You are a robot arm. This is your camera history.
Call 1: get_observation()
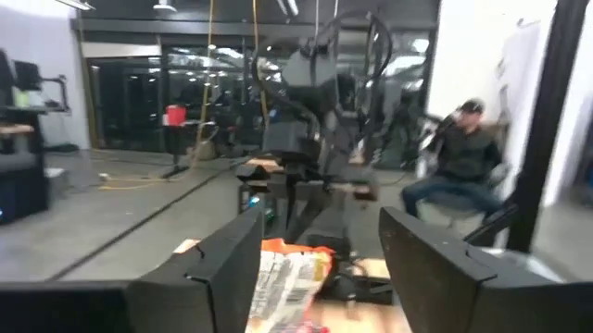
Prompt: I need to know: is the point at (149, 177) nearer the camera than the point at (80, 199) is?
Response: no

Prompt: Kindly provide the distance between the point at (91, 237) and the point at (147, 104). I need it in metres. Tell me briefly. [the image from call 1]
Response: It's about 2.8 meters.

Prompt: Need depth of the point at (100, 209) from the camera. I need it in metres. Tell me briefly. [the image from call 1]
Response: Around 3.2 meters.

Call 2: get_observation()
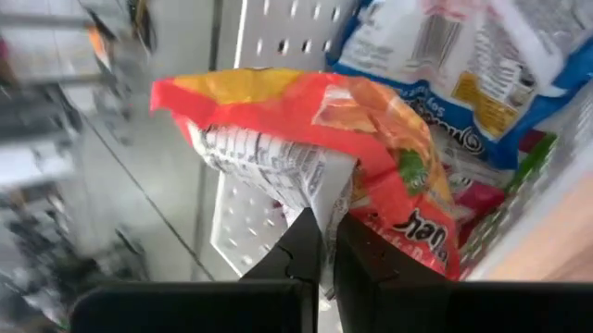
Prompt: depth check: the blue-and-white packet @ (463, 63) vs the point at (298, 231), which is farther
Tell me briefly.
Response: The blue-and-white packet @ (463, 63) is further away.

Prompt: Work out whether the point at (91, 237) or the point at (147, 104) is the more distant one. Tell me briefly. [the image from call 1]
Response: The point at (147, 104) lies farther out.

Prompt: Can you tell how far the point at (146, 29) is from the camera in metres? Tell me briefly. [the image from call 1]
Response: Close to 4.5 meters.

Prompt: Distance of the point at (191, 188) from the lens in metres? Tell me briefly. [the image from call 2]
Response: 2.6 meters, roughly.

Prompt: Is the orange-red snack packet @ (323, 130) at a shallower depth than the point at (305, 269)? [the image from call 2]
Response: no

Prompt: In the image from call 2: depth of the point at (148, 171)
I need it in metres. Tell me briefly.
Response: Around 3.2 meters.

